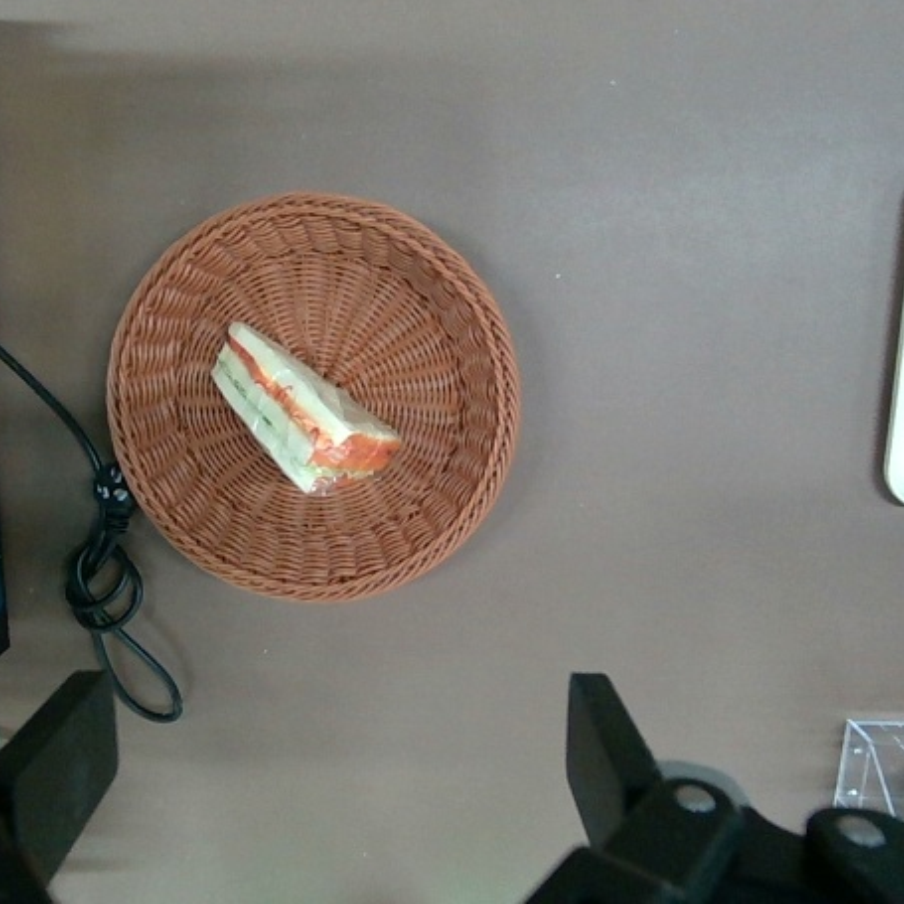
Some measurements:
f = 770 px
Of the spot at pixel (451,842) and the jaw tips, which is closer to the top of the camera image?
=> The jaw tips.
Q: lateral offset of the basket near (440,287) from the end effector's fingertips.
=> Right 3.9 cm.
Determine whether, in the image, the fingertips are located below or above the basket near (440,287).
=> Below.
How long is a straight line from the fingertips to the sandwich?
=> 34.0 cm.
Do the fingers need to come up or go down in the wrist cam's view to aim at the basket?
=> Up.
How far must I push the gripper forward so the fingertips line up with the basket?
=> 40.0 cm.
